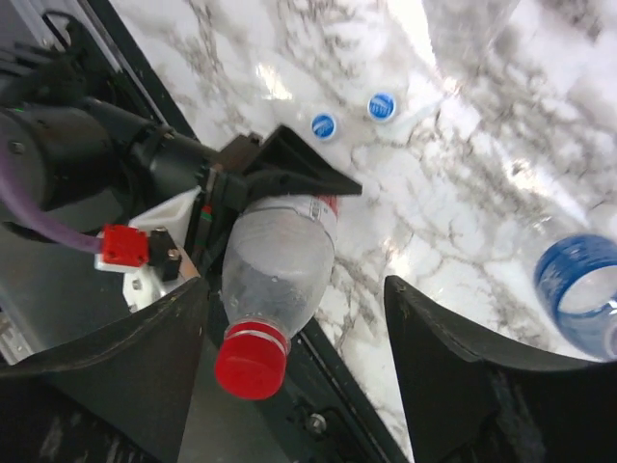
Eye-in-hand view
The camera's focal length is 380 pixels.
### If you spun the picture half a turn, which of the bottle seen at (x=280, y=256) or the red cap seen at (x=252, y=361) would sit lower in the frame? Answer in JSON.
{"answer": "the bottle"}

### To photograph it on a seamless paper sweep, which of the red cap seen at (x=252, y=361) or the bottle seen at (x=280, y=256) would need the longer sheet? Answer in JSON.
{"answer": "the bottle"}

